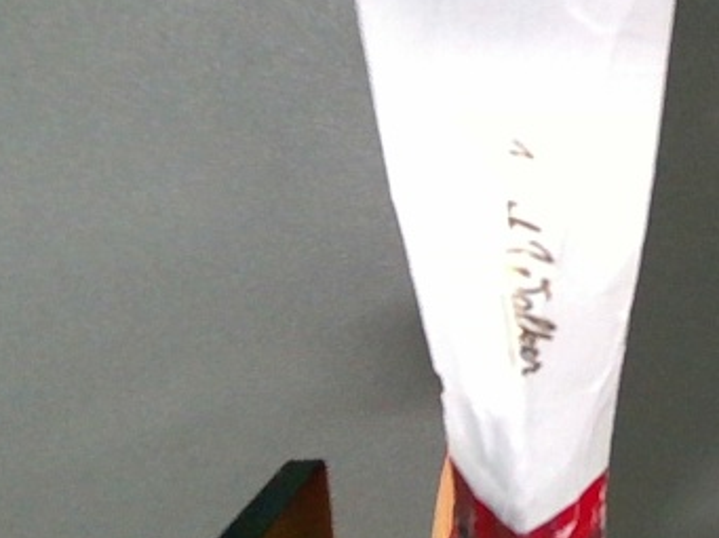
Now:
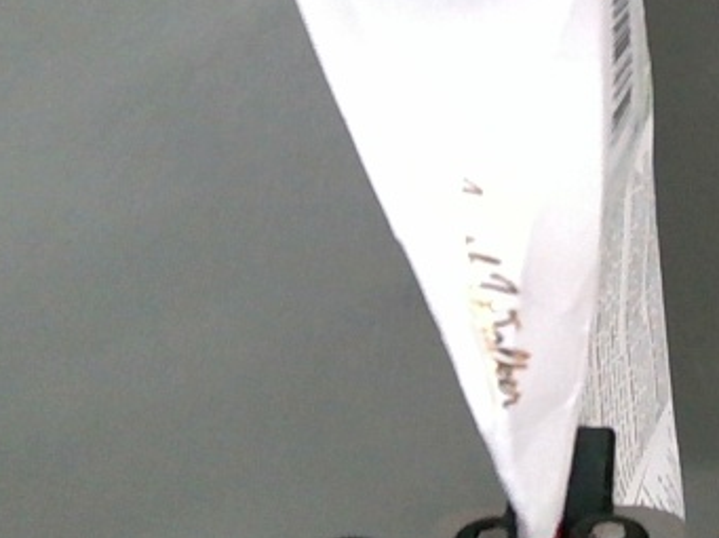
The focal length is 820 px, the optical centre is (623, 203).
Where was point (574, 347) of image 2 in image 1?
moved
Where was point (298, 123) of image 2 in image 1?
[266, 247]
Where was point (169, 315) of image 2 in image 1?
[106, 478]
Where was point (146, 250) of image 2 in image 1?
[77, 400]
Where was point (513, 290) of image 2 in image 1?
moved
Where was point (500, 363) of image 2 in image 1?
moved
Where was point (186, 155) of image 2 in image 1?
[126, 285]
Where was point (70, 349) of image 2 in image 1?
out of view
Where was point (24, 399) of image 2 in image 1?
out of view
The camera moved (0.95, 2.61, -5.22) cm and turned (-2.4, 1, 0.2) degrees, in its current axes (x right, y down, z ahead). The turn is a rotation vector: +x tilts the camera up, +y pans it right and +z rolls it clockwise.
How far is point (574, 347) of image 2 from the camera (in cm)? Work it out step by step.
Match in image 1: it moved, so can't triangulate
Depth by eye ~ 12.0 cm
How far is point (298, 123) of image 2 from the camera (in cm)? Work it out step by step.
Match in image 1: (266, 247)
Lens distortion: small
Corrected for the turn = (266, 247) rotated by (2.4, -1, -0.2) degrees = (249, 214)
Shift in y = 214 - 123 = 91 px
Pixels from centre = 214 - 203 = 11 px
Depth = (focal length * move down - pixels from centre * move ahead) / shift = (820 * 2.61 - 11 * (-5.22)) / 91 = (2140.2 - (-57.42)) / 91 = 2197.62 / 91 = 24.1 cm
